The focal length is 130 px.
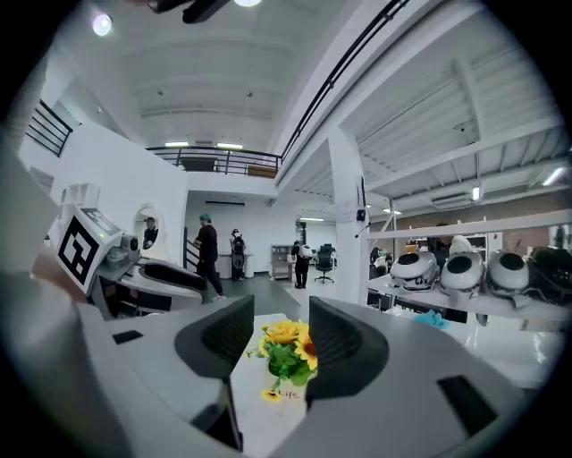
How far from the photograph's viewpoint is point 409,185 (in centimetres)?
88.7

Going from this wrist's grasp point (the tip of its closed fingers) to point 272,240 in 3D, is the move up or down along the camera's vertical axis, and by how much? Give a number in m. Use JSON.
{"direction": "down", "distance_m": 0.339}

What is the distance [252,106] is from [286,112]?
1.254 metres

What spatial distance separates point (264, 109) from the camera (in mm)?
3753

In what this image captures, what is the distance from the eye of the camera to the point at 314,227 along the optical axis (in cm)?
477.2

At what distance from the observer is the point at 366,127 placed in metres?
1.391

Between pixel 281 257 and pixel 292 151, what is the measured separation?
3.028 metres

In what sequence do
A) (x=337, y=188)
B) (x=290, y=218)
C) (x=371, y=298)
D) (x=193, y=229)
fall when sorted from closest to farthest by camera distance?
1. (x=337, y=188)
2. (x=371, y=298)
3. (x=193, y=229)
4. (x=290, y=218)

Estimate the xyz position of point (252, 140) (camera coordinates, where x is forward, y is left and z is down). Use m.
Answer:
(5.269, 1.503, -3.828)

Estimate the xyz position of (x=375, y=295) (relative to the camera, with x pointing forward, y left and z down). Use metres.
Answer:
(1.538, -1.222, 0.932)

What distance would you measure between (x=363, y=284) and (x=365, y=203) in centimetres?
71.5

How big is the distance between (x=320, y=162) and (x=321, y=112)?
2.773 ft

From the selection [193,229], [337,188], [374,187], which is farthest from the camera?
[193,229]

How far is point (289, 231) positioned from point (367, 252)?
3387 mm

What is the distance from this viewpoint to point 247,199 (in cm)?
406.5

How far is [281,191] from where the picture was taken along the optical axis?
333.8 cm

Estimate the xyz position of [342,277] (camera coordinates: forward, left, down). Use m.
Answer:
(1.183, -0.532, 0.475)

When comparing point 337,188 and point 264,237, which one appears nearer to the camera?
point 337,188

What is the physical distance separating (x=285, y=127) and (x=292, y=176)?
2548mm

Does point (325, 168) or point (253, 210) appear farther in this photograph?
point (253, 210)

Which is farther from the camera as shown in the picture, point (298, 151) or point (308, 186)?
point (308, 186)

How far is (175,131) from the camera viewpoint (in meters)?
3.884

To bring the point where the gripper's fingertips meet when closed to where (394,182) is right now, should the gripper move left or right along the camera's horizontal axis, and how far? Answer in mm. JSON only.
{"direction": "right", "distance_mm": 839}

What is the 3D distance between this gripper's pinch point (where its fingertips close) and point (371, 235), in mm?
1152

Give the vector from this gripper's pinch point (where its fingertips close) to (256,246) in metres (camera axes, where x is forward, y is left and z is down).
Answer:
(3.893, 0.916, 0.516)

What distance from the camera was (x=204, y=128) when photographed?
4177 mm

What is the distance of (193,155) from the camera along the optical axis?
3.042m
